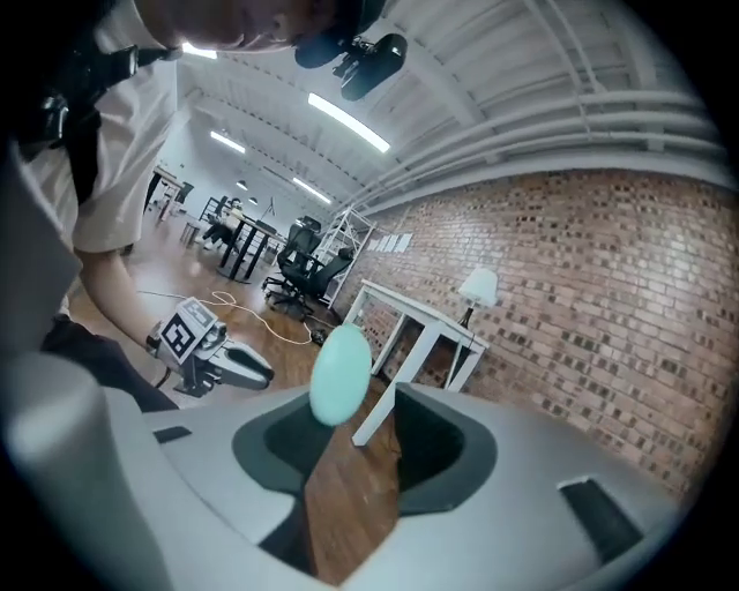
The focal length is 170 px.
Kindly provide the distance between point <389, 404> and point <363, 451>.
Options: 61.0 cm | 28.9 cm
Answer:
28.9 cm
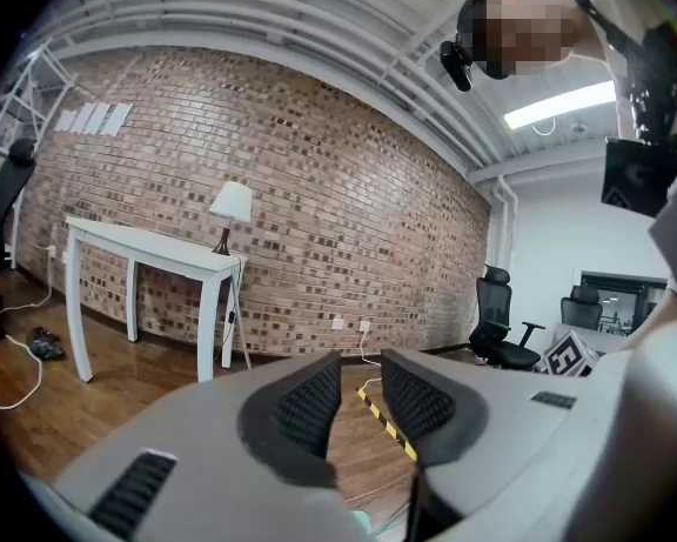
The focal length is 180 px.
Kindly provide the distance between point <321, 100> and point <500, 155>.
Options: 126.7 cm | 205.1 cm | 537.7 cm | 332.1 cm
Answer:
205.1 cm
